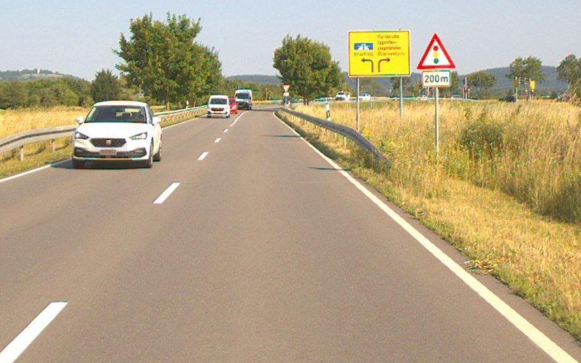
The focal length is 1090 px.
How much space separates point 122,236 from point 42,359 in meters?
5.89

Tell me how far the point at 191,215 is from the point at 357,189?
487 centimetres

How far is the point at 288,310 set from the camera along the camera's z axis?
26.6 feet

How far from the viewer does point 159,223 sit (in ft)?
44.9

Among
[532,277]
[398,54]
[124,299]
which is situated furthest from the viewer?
[398,54]

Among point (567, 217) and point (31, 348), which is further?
point (567, 217)

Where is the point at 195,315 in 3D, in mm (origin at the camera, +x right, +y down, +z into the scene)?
(-676, 910, 7848)

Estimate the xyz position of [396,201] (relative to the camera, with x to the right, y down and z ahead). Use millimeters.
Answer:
(1602, 288, 16527)

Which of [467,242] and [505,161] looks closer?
[467,242]

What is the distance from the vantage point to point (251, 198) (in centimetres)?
1723

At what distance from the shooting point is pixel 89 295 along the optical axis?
8.70 metres

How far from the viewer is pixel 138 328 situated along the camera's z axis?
747cm

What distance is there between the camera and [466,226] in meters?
12.7

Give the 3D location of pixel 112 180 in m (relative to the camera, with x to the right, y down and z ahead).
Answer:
(-3.39, -0.02, 20.73)

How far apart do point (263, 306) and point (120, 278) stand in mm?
1719

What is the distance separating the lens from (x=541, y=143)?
20.5 m

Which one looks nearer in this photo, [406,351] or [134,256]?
[406,351]

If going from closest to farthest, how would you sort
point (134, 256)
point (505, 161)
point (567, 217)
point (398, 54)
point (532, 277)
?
1. point (532, 277)
2. point (134, 256)
3. point (567, 217)
4. point (505, 161)
5. point (398, 54)

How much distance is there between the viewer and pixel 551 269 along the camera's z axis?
9845 millimetres

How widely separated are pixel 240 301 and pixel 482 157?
16.3 m

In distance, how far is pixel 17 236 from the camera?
12.4 m

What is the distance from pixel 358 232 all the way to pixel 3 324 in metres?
5.97

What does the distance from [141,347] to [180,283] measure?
7.60ft
